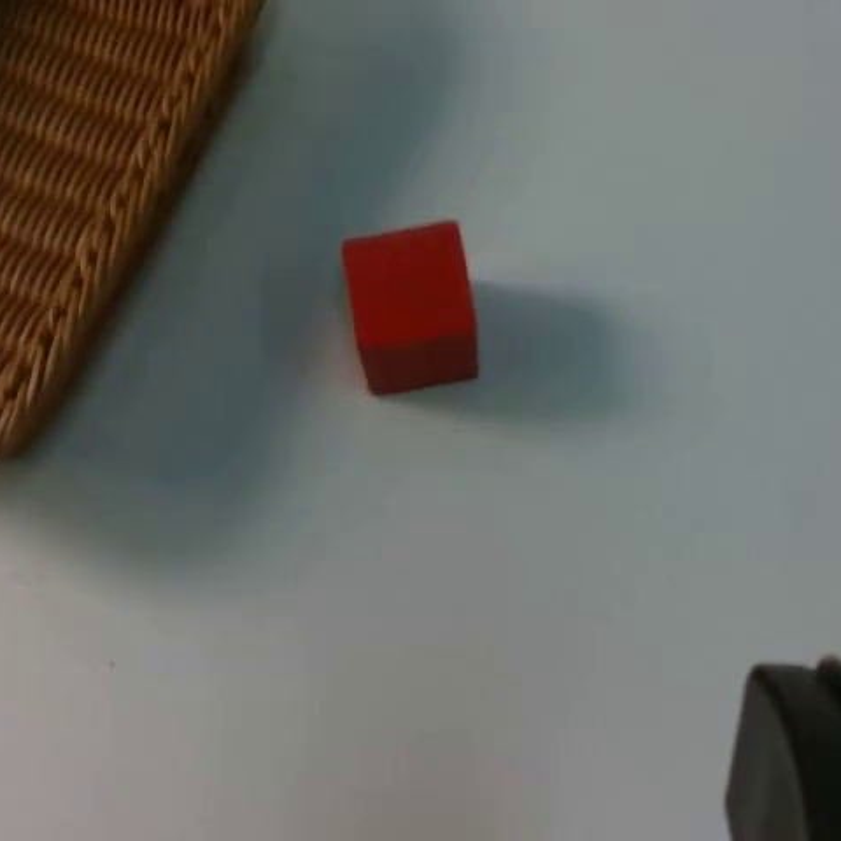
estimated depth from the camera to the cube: 420mm
